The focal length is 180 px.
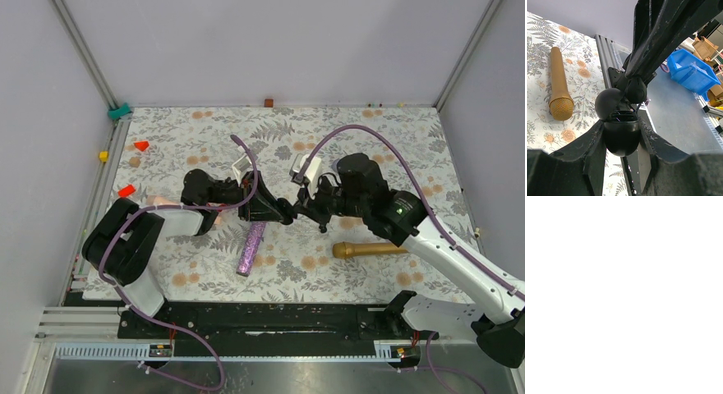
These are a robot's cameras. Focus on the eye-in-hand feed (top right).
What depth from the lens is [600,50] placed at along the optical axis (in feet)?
2.16

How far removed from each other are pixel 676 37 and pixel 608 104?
6.9cm

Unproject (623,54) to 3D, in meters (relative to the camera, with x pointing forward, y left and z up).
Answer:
(0.740, 0.008, 0.182)

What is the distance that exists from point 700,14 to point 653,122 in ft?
1.43

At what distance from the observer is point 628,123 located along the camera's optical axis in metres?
0.11

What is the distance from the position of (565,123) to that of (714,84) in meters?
0.75

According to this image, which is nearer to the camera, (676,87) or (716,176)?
(716,176)

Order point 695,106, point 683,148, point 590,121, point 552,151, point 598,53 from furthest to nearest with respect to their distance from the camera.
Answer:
point 695,106
point 598,53
point 683,148
point 590,121
point 552,151

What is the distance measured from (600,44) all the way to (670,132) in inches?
16.56

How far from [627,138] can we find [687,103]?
0.71 m

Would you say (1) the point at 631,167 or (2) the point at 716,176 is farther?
(1) the point at 631,167

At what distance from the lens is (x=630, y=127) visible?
107 mm

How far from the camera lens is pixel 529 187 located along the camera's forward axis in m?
0.03

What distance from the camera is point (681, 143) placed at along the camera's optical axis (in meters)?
0.55

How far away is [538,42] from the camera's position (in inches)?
19.40

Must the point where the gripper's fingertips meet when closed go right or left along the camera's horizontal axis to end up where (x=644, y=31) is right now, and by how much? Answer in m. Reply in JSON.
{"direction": "right", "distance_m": 0.020}

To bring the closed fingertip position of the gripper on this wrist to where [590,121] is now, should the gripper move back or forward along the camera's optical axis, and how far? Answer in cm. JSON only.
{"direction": "forward", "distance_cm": 26.2}

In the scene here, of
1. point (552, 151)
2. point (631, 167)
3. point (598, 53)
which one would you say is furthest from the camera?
point (598, 53)

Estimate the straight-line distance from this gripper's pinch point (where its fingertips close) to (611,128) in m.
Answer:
0.04

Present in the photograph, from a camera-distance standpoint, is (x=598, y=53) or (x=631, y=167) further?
(x=598, y=53)

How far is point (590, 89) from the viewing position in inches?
19.09

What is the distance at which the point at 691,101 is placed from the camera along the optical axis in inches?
31.51

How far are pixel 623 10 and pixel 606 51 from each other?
17.5 cm

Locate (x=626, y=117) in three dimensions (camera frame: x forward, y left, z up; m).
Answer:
(0.117, -0.001, -0.013)

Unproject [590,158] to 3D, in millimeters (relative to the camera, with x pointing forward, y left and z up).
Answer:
(69, 14, -24)

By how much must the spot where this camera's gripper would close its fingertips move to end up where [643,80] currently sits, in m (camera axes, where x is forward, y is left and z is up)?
(-0.010, -0.017, 0.034)

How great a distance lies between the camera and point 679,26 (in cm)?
12.5
